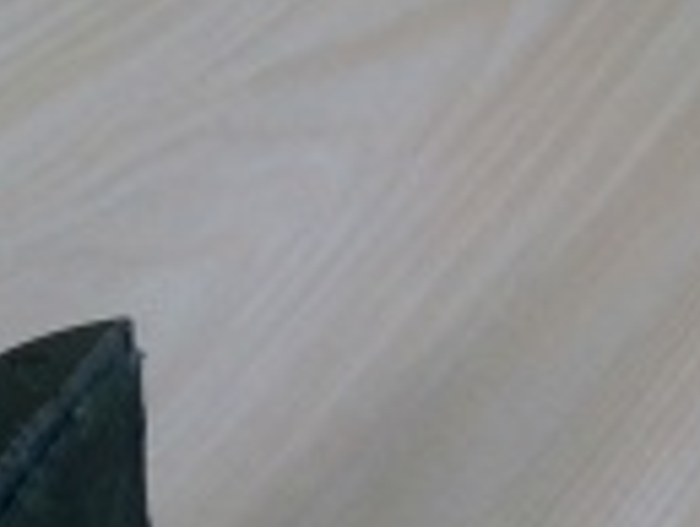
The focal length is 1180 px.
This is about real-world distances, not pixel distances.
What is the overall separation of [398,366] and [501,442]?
24 millimetres

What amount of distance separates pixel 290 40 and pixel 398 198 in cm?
4.5

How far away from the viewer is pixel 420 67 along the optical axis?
263mm

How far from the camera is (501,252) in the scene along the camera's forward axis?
24.1cm

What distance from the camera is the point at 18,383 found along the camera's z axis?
0.088 m

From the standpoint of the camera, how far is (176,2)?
0.259m

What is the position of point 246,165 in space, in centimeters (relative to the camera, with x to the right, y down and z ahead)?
(-2.0, -1.9, 24.0)

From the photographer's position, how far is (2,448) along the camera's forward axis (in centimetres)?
7.7

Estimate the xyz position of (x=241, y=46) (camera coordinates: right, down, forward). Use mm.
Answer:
(-22, -46, 256)

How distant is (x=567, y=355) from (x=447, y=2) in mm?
92

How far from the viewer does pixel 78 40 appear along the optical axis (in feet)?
0.817

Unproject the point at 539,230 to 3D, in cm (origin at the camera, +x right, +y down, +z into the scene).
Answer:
(4.0, -0.7, 24.5)

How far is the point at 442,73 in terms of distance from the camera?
0.263 m

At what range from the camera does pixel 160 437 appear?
207 mm

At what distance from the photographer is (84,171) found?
0.763ft

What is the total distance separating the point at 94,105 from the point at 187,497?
84 mm

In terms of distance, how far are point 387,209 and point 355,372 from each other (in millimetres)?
38

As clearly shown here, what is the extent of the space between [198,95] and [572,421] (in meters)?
0.101
